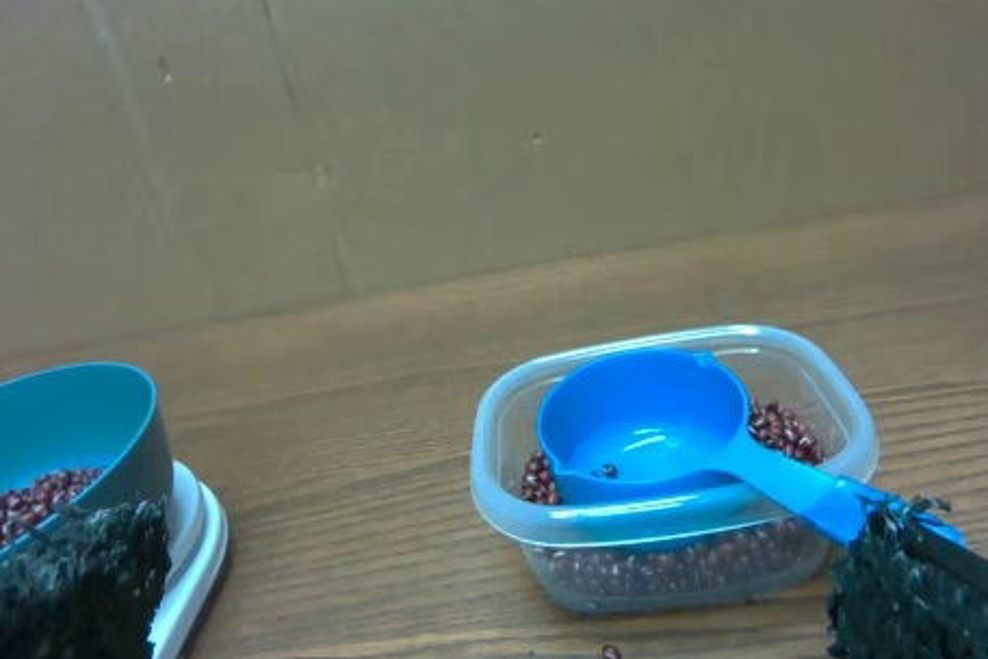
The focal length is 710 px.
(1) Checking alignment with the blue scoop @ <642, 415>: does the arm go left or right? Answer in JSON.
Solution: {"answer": "right"}
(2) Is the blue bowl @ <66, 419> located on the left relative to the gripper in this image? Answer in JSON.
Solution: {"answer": true}
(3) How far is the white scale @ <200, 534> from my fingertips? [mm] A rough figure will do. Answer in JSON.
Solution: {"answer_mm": 316}
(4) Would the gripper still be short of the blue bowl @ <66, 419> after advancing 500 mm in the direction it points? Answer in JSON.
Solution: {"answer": false}
